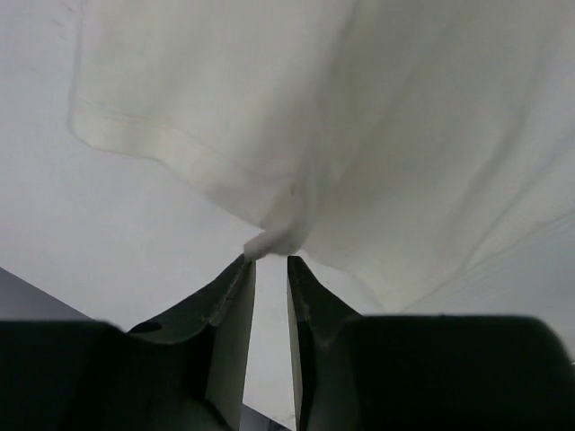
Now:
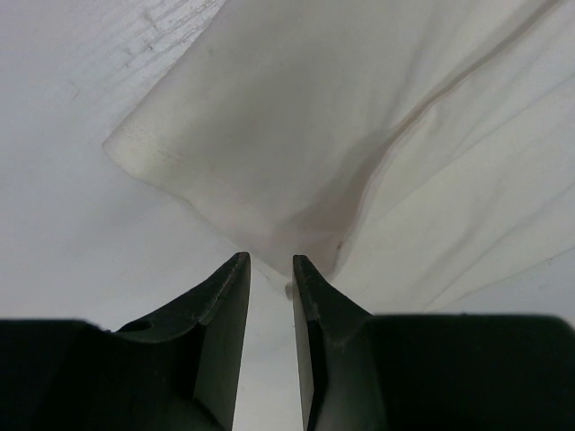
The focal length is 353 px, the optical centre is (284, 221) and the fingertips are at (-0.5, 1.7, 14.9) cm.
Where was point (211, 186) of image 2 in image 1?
[173, 140]
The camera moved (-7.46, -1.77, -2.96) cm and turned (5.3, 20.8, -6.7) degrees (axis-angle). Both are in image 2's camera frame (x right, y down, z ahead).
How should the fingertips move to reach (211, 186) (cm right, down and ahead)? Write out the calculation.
In image 1: (173, 140)
Lens distortion: small
Corrected for the turn = (173, 140) rotated by (-5.3, -20.8, 6.7) degrees = (22, 138)
Shift in x = 22 - 211 = -189 px
Pixels from centre = 22 - 284 = -262 px
Depth = (focal length · move right - pixels from centre · move ahead) / shift = (353 · (-7.46) - (-262) · (-2.96)) / (-189) = (-2633.38 - 775.52) / (-189) = -3408.9 / (-189) = 18.0 cm
Right of the camera = (x - centre x) · depth / focal length = (211 - 284) · 18.0 / 353 = -3.7 cm
Down from the camera = (y - centre y) · depth / focal length = (186 - 221) · 18.0 / 353 = -1.8 cm
Offset = (right, down, depth) - fingertips = (-3.7, -1.8, 18.0) - (-0.5, 1.7, 14.9) = (-3.2, -3.5, 3.1) cm
Between the fingers? no
